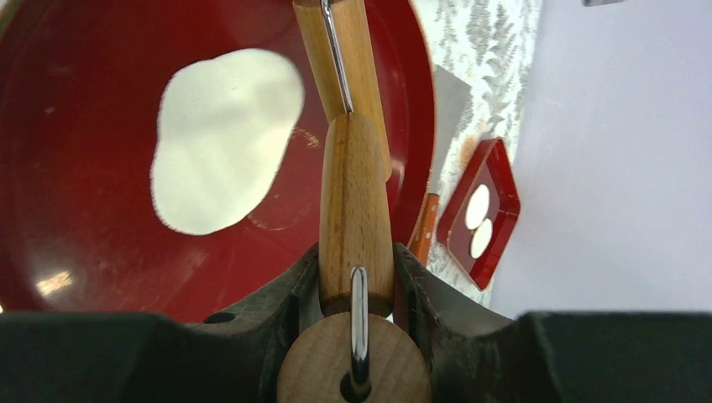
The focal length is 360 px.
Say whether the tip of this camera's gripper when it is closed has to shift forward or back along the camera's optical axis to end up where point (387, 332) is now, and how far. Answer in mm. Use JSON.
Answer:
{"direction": "back", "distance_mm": 63}

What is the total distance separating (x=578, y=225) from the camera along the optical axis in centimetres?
57.3

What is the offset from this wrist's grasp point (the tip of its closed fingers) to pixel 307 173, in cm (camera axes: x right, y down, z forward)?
(-3.6, -4.1, 11.0)

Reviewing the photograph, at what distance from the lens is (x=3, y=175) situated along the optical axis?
13.8 centimetres

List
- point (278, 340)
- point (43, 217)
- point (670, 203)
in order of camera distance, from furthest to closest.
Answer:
point (670, 203) > point (43, 217) > point (278, 340)

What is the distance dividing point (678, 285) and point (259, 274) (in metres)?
0.58

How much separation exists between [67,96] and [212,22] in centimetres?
7.5

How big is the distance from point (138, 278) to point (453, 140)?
338mm

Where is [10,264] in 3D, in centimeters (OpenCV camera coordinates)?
(-14.0, 2.3, 14.5)

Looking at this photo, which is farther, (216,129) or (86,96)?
(216,129)

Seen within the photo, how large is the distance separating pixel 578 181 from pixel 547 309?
9.80 inches

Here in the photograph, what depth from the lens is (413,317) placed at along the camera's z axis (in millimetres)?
89

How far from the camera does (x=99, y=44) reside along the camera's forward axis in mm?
152

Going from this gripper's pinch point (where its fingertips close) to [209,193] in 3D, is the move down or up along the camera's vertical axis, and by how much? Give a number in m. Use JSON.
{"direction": "up", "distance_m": 0.025}

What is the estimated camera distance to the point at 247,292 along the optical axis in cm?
24.9

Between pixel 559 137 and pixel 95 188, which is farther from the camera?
pixel 559 137

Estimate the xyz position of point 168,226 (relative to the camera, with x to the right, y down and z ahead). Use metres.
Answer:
(-0.104, 0.011, 0.196)

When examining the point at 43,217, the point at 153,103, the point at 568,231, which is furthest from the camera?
the point at 568,231

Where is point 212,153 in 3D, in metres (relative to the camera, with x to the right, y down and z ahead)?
(-0.082, -0.029, 0.202)

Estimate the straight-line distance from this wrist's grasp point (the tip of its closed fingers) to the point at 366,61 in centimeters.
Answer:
8.4

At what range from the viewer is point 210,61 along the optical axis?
18.7 cm

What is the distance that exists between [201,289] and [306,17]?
16.6 centimetres

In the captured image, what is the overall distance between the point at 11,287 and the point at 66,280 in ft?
0.07

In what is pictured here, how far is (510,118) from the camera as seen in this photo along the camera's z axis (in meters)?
0.54

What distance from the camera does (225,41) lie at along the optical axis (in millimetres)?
191

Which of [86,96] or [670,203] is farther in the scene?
[670,203]

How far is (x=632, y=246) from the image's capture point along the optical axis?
52.9cm
